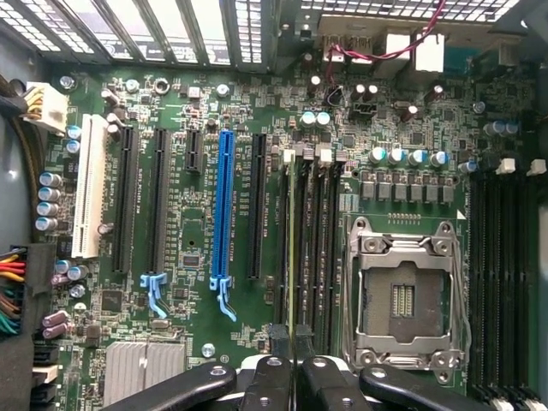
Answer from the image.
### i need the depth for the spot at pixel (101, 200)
About 21.2 centimeters

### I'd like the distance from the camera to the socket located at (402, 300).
About 21.6 centimeters

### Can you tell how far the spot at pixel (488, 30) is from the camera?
About 19.8 centimeters

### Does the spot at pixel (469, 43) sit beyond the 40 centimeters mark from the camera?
No

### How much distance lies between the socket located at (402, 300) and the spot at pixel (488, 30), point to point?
About 17.2 centimeters

